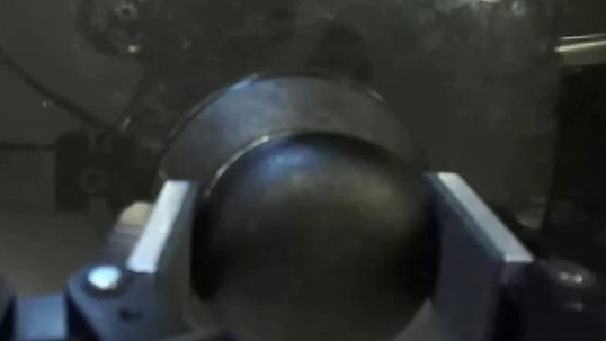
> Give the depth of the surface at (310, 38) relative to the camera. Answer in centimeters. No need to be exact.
About 19 centimeters.
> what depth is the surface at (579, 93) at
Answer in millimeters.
About 206 millimeters.
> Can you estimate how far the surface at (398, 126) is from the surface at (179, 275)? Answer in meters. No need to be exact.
About 0.06 meters.
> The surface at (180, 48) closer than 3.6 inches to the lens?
No.
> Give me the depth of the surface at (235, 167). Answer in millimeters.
About 155 millimeters.
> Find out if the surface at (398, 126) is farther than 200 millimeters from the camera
No.
